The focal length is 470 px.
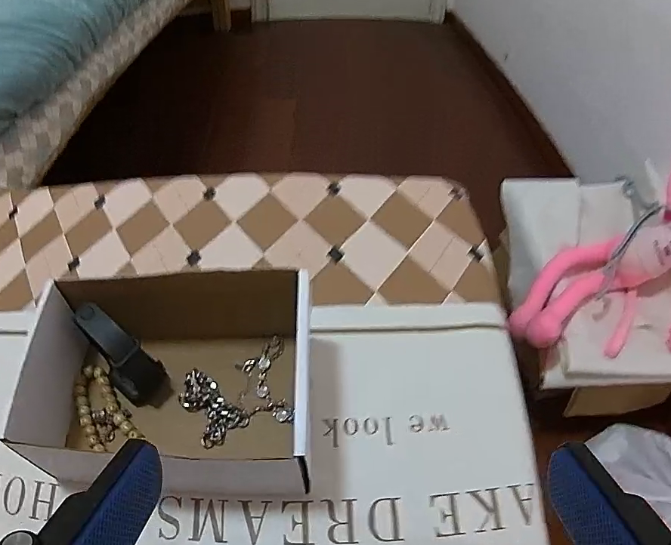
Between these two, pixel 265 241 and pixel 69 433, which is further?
pixel 265 241

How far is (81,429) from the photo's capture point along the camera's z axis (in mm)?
279

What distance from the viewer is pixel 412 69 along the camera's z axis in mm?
1661

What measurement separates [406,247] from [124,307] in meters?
0.233

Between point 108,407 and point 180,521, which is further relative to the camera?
point 108,407

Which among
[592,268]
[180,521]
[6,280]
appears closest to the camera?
[180,521]

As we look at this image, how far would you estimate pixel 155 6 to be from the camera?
1002 millimetres

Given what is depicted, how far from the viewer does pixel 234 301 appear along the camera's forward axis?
0.304 metres

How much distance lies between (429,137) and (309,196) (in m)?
1.002

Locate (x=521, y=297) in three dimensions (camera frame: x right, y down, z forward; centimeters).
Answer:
(31.2, 3.9, 74.2)

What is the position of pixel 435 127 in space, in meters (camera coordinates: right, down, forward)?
(0.306, -0.456, 1.381)

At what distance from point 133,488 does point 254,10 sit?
92.85 inches

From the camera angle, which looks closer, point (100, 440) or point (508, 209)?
point (100, 440)

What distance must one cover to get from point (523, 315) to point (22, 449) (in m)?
0.626

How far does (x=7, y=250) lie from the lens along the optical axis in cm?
39.9

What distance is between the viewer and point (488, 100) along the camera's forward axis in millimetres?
1526

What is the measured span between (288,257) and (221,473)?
8.07 inches

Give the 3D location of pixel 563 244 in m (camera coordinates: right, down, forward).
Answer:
(0.396, -0.054, 0.746)

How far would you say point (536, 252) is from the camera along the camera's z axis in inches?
28.88

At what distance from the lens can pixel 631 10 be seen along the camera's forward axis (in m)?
0.734

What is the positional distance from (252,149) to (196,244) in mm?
945

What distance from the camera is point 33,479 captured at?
0.831 feet

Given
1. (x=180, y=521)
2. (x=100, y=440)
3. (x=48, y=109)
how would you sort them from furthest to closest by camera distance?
1. (x=48, y=109)
2. (x=100, y=440)
3. (x=180, y=521)
